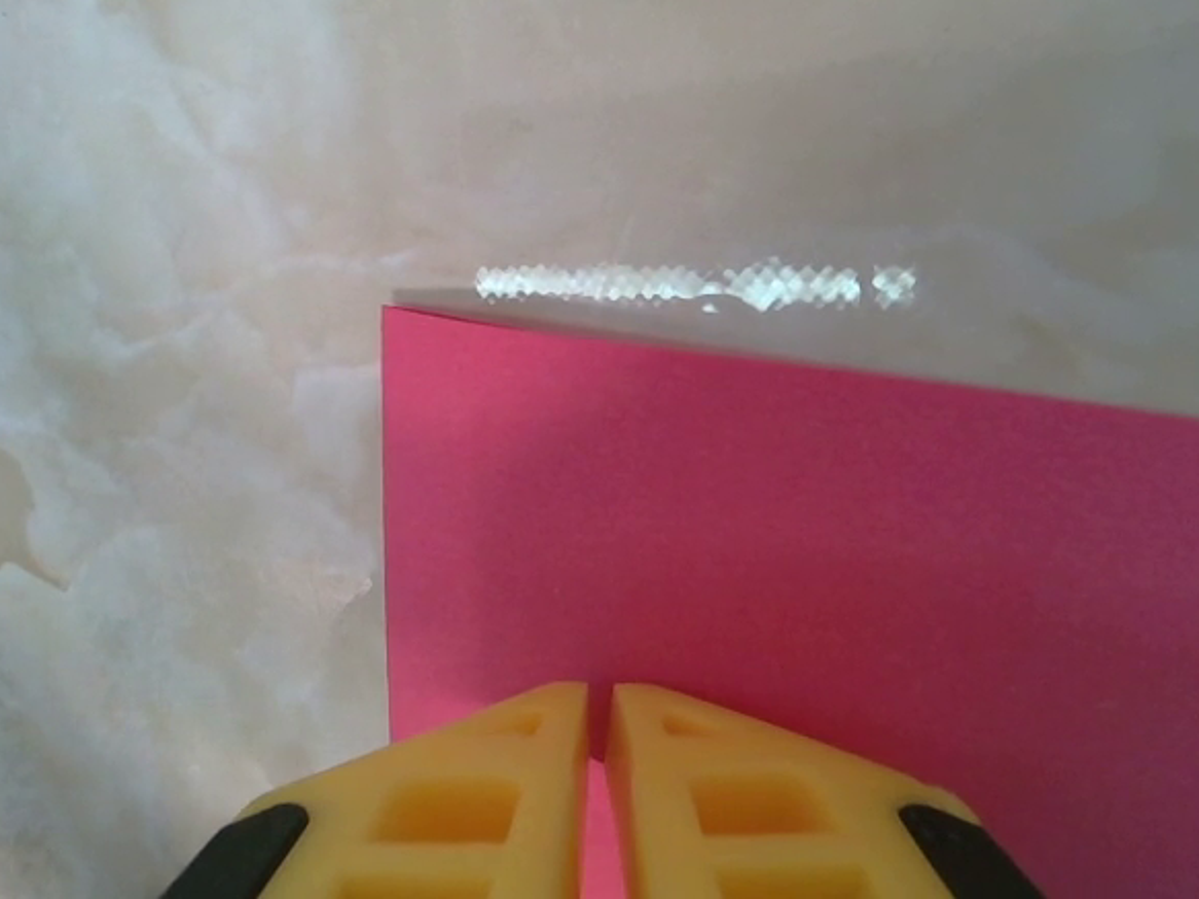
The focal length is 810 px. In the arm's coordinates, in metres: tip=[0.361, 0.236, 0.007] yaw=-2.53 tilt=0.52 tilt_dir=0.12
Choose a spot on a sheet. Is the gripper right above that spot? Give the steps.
Sheet: at (829, 550)
Where the gripper would land: (608, 719)
Error right in the image ≈ 0.024 m
Error up in the image ≈ 0.026 m
Image right, in the arm's axes = (cos(yaw), sin(yaw)) = (cos(-2.53), sin(-2.53)) = (-0.819, -0.574)
Image up, in the arm's axes = (-sin(yaw), cos(yaw)) = (0.574, -0.819)
Move = error right * image right + error up * image up = 0.024 * (-0.819, -0.574) + 0.026 * (0.574, -0.819) = (-0.005, -0.035) m
Goal = tip + move = (0.361, 0.236) + (-0.005, -0.035) = (0.356, 0.201) m
Distance to move = sqrt((-0.005)^2 + (-0.035)^2) = 0.035 m
Lined up (within 0.02 m)? 0.035 >= 0.02, so no
